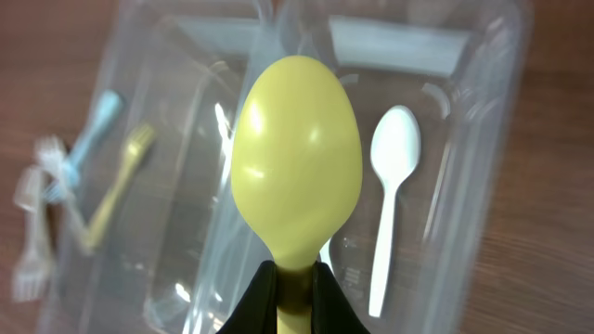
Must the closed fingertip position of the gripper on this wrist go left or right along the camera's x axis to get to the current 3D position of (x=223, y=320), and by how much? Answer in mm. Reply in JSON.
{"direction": "left", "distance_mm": 68}

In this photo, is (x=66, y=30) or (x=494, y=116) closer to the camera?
(x=494, y=116)

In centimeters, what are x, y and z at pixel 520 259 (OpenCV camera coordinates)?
(16.5, 6.8, 21.7)

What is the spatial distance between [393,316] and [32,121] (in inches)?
19.84

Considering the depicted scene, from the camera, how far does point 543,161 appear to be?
219 mm

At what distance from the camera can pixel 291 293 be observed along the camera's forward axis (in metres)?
0.09

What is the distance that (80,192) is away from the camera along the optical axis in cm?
36.5

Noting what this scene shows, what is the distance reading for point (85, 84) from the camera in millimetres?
382

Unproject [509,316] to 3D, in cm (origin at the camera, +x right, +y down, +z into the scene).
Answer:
(15.5, 10.9, 21.5)

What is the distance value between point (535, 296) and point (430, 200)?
94 mm

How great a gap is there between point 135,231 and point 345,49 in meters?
0.29

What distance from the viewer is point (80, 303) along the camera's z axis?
0.35 m

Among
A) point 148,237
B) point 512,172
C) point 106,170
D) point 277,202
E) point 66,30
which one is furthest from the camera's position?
point 66,30

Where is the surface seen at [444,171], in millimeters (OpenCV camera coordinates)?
(120, 4, 240)

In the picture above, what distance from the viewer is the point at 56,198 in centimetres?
37.7

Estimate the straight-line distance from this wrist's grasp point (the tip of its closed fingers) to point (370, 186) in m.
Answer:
0.17

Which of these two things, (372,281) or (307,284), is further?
(372,281)

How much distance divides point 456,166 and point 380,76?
0.10 metres

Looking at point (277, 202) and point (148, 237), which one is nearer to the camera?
point (277, 202)

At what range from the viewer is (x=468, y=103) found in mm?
239

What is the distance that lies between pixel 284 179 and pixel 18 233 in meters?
0.48

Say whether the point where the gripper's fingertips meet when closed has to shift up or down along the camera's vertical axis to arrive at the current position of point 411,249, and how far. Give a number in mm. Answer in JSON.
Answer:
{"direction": "down", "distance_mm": 32}

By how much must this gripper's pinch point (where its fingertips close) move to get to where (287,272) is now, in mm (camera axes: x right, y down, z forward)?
(-2, -5, -10)

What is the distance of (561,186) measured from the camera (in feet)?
0.70

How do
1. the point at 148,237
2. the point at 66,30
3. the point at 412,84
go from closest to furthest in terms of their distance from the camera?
1. the point at 412,84
2. the point at 148,237
3. the point at 66,30

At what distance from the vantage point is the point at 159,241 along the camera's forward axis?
1.047 feet
